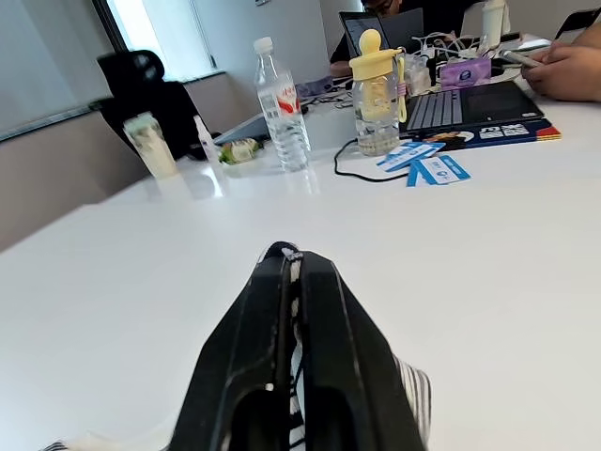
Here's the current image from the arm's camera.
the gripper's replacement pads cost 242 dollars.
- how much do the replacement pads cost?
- the replacement pads cost 242 dollars.
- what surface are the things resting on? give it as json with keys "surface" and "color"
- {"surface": "table", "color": "white"}
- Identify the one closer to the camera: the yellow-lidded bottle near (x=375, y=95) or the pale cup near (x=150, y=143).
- The yellow-lidded bottle
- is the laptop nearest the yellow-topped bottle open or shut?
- the laptop is open.
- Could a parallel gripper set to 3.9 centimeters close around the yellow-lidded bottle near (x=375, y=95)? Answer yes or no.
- No
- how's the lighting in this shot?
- bright, with daylight from a window
